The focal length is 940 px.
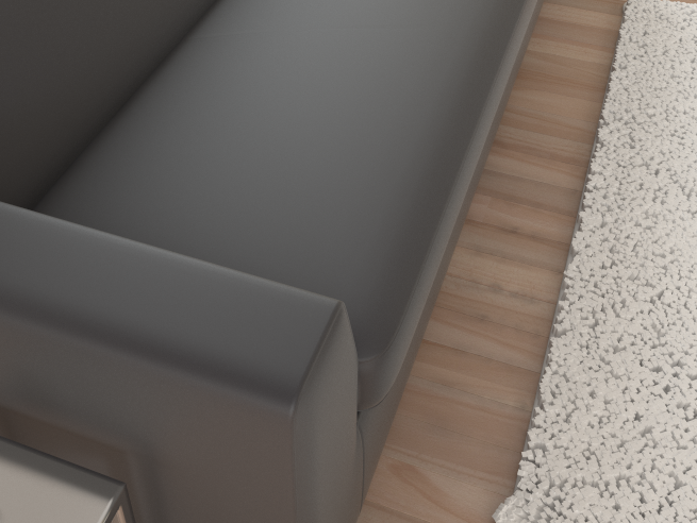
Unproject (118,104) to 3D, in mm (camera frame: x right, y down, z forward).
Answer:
(-383, -258, 1532)

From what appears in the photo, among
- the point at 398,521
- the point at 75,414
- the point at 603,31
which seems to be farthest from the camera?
the point at 603,31

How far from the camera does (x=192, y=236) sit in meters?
1.35

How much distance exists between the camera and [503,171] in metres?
2.16

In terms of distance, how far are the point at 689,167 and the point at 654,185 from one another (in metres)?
0.11

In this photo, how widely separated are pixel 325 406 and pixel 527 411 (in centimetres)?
77

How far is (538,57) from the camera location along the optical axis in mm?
2464

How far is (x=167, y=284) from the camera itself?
3.49 feet

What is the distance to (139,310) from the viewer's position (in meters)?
1.04

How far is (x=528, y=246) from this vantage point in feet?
6.57

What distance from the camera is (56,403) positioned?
1126mm

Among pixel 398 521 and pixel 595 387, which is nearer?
pixel 398 521

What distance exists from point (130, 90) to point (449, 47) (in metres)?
0.58

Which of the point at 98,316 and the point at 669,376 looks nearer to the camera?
the point at 98,316

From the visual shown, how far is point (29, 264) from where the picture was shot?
1080 millimetres

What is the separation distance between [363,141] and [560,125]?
3.05 feet

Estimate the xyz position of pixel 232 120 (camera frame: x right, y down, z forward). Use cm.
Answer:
(-19, -23, 152)

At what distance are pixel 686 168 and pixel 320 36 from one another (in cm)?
94

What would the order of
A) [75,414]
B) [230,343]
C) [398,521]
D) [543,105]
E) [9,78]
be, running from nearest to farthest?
[230,343] → [75,414] → [9,78] → [398,521] → [543,105]

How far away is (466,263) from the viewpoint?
197 cm

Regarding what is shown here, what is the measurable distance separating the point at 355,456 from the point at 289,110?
560mm

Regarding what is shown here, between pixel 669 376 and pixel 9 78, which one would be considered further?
pixel 669 376

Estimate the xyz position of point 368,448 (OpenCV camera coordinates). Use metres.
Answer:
(0.03, 0.26, 1.41)
